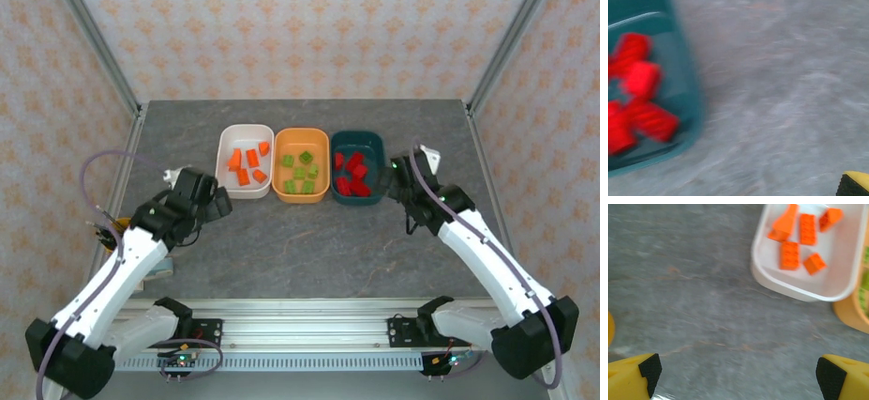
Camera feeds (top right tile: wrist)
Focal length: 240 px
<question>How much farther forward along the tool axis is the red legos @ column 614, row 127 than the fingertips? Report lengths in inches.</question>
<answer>6.9in</answer>
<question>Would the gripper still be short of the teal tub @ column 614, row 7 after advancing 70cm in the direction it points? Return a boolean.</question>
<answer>False</answer>
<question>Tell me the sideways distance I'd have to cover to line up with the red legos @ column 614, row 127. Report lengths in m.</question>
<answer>0.130m left</answer>
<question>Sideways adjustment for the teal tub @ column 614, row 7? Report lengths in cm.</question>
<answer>15.2cm left</answer>
